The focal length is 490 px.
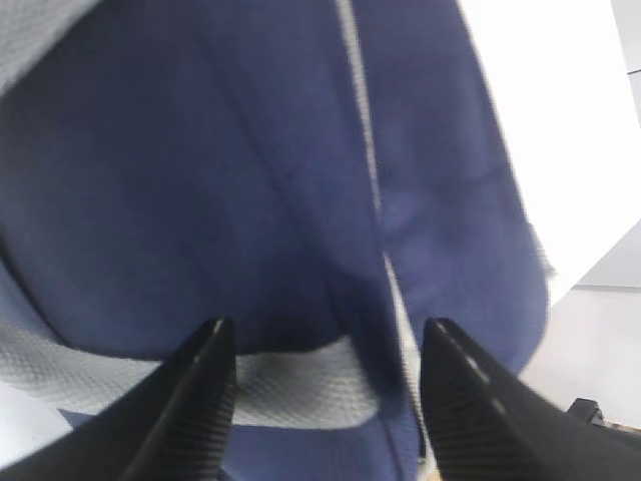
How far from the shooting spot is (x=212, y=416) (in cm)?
9.8

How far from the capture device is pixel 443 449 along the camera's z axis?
10.4cm

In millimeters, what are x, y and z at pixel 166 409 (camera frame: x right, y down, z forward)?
(-24, 29, 79)

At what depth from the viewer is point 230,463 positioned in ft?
0.456

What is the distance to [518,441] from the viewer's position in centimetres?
7.0

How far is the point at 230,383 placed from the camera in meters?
0.112

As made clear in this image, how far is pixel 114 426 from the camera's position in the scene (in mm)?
74

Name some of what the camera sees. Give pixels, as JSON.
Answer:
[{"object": "grey webbing handle", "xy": [299, 386]}]

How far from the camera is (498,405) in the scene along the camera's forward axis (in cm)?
8.0

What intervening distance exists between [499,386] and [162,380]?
59mm

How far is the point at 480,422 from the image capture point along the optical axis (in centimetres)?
8.3

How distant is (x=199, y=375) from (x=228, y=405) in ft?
0.077

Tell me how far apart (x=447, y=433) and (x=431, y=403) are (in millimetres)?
10

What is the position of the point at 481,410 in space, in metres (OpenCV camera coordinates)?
(0.027, 0.031, 0.083)
